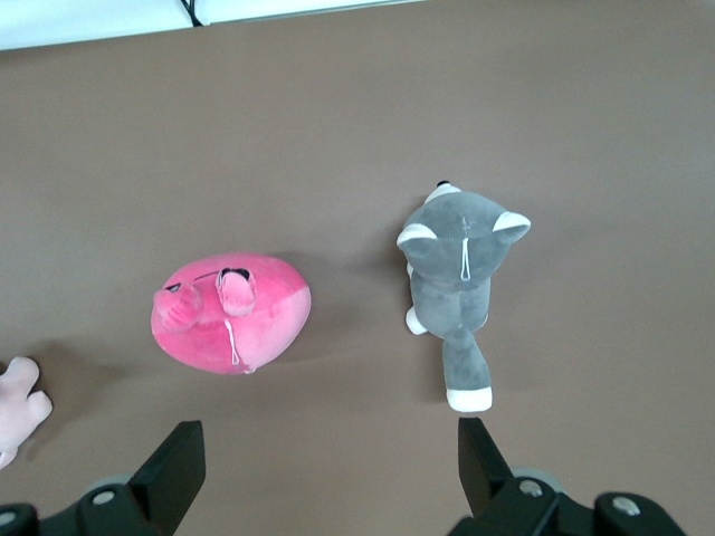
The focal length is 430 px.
Pick the nearer of the small pale pink-and-white plush at (17, 403) and the grey-and-white husky plush at (458, 269). grey-and-white husky plush
Along the viewing direction, how far away is the surface at (411, 477) (centimeters)? Number only. 61.9
Tell me how far into the scene the surface at (56, 427) sits, measured from the camera. Measure in centimeters. Number only. 61.4
